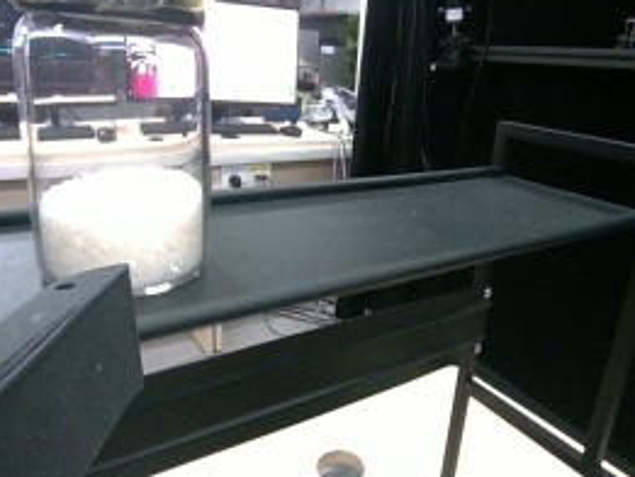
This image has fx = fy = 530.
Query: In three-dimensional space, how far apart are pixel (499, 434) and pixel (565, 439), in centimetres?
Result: 7.2 centimetres
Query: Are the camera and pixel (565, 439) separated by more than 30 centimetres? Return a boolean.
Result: True
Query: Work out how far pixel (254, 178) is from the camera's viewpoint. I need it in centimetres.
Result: I'd say 169.7 centimetres.
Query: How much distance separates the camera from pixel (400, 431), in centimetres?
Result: Pixel (400, 431) sits about 57.3 centimetres away.
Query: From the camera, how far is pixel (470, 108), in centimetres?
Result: Roughly 134.5 centimetres from the viewpoint.
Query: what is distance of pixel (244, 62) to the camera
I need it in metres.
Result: Looks like 1.886 metres.
